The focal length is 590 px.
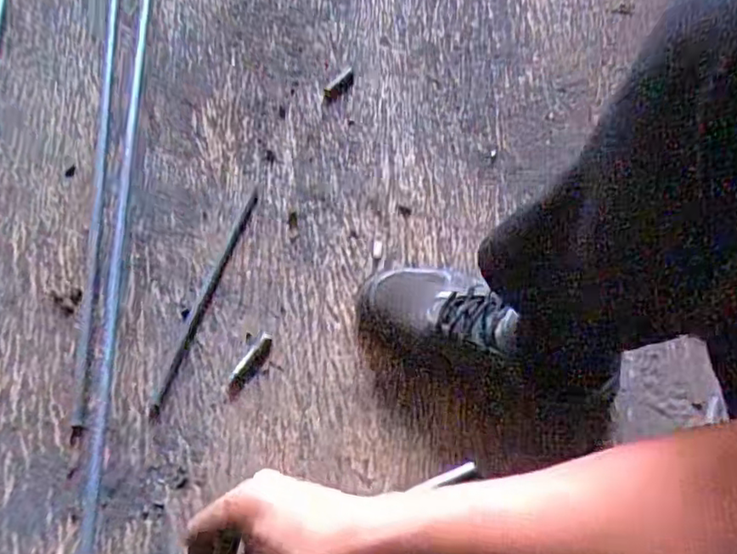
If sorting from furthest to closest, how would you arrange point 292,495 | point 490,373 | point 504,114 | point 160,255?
1. point 504,114
2. point 160,255
3. point 490,373
4. point 292,495

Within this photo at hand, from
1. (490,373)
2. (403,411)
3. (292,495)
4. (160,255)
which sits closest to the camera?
(292,495)

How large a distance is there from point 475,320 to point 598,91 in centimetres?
39.6

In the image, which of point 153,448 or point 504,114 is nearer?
point 153,448

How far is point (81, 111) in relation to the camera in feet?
2.52

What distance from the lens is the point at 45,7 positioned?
830 mm

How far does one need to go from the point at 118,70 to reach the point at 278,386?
478 millimetres

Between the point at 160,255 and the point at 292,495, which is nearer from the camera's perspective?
the point at 292,495

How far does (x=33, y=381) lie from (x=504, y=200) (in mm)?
576

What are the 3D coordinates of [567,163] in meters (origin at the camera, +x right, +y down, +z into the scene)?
(0.245, -0.140, 0.724)

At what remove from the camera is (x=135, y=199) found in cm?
71.5

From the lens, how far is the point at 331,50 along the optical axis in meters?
0.81

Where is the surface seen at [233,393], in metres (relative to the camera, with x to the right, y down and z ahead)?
(-0.146, 0.126, 0.634)

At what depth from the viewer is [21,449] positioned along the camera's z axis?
620 millimetres

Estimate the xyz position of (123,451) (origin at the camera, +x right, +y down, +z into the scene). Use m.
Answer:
(-0.256, 0.182, 0.614)

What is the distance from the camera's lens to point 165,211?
2.326 feet

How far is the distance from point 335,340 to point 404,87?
353 millimetres

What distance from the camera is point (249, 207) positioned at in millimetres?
713

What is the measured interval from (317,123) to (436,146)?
155 mm

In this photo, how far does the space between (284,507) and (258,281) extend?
1.177 ft

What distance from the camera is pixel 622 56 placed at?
77.6cm

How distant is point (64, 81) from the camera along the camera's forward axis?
78.7 cm

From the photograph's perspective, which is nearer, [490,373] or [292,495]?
[292,495]
